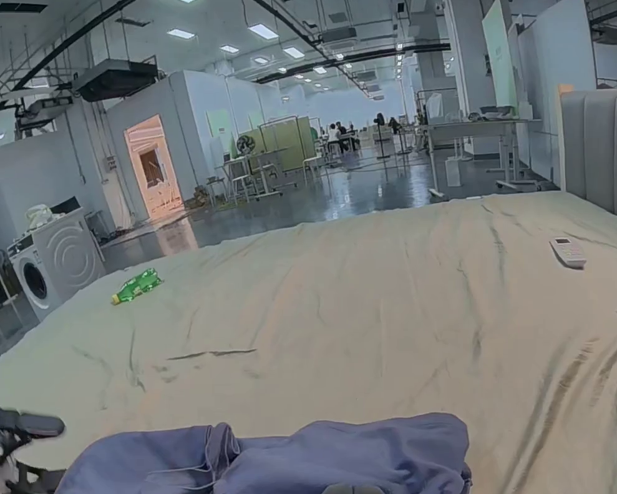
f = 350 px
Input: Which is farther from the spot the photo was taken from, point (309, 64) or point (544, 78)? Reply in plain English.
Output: It would be point (309, 64).
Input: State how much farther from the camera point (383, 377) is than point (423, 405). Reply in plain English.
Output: Roughly 0.062 meters farther from the camera.
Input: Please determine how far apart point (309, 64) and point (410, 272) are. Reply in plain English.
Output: About 7.680 meters apart.
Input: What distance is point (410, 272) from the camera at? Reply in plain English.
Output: Approximately 0.654 meters.
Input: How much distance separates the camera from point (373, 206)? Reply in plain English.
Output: Maybe 3.696 meters.
